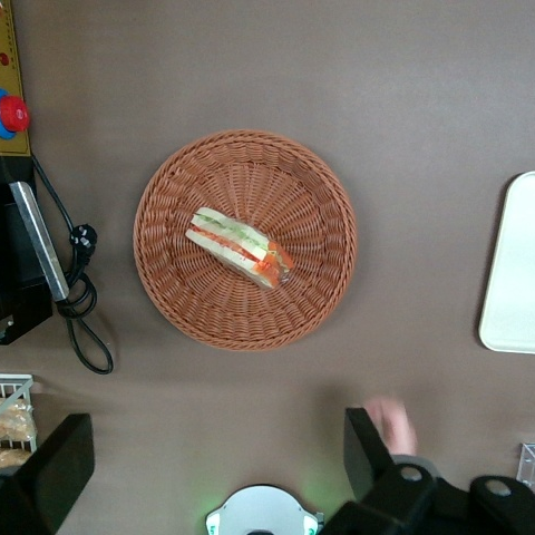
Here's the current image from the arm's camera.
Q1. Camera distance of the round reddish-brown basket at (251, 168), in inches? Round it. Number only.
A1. 23

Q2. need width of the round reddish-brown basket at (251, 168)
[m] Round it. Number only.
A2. 0.29

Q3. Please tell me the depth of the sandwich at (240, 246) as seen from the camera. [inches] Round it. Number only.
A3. 20

